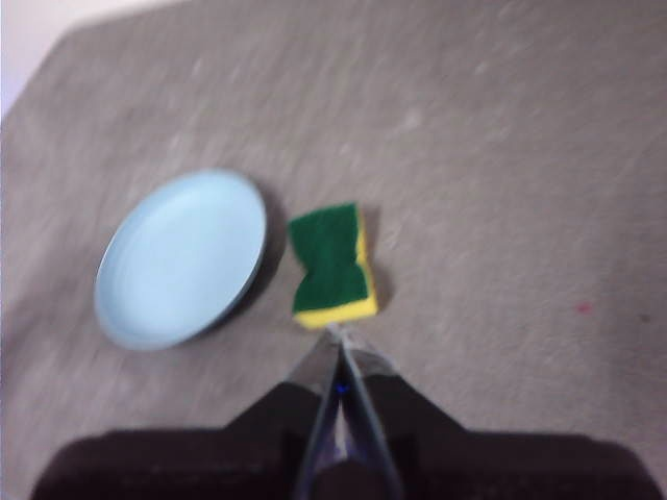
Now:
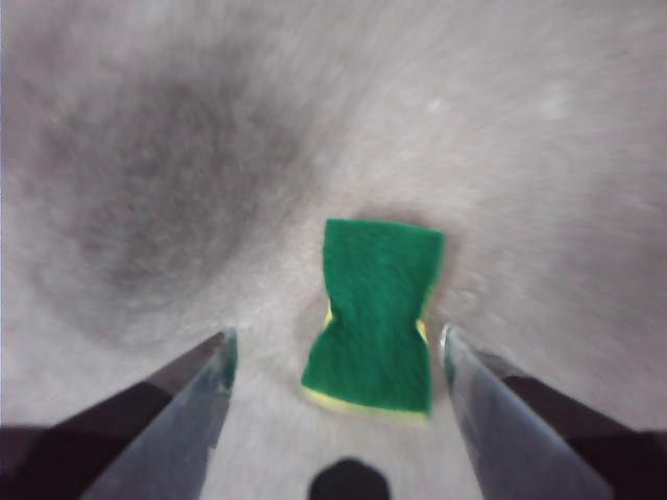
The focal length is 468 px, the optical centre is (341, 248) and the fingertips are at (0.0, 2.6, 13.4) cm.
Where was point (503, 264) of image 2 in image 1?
[405, 213]
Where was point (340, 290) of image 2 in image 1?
[303, 253]
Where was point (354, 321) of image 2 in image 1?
[313, 266]
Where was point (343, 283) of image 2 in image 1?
[304, 249]
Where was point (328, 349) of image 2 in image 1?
[303, 286]
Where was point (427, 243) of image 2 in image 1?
[347, 211]
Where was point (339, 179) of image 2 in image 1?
[297, 209]
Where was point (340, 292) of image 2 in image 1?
[303, 254]
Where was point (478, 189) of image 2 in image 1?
[381, 181]
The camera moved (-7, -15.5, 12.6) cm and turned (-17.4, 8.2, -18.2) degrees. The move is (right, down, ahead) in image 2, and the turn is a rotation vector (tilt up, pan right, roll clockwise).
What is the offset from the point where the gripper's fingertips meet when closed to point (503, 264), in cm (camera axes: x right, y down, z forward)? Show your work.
Same point in image 1: (405, 213)
Lens distortion: small
Without the rotation = (405, 213) rotated by (17.4, -8.2, 18.2) degrees = (372, 78)
Disparity in y = 78 − 264 = -186 px
Pixels from centre = 78 − 248 = -170 px
Depth = (focal length × move down − pixels from centre × move ahead) / disparity = (468 × (-15.5) − (-170) × 12.6) / (-186) = (-7254 − (-2142)) / (-186) = -5112 / (-186) = 27.5 cm
Right of the camera = (x − centre x) × depth / focal length = (503 − 341) × 27.5 / 468 = 9.5 cm
Down from the camera = (y − centre y) × depth / focal length = (264 − 248) × 27.5 / 468 = 0.9 cm
Offset = (right, down, depth) − fingertips = (9.5, 0.9, 27.5) − (0.0, 2.6, 13.4) = (9.5, -1.7, 14.1) cm
Between the fingers? no
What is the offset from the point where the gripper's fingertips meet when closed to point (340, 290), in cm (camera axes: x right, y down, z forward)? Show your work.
Same point in image 1: (303, 253)
Lens distortion: small
Without the rotation = (303, 253) rotated by (17.4, -8.2, 18.2) degrees = (255, 83)
Disparity in y = 83 − 290 = -207 px
Pixels from centre = 83 − 248 = -165 px
Depth = (focal length × move down − pixels from centre × move ahead) / disparity = (468 × (-15.5) − (-165) × 12.6) / (-207) = (-7254 − (-2079)) / (-207) = -5175 / (-207) = 25.0 cm
Right of the camera = (x − centre x) × depth / focal length = (340 − 341) × 25.0 / 468 = -0.1 cm
Down from the camera = (y − centre y) × depth / focal length = (290 − 248) × 25.0 / 468 = 2.2 cm
Offset = (right, down, depth) − fingertips = (-0.1, 2.2, 25.0) − (0.0, 2.6, 13.4) = (-0.1, -0.4, 11.6) cm
Between the fingers? no
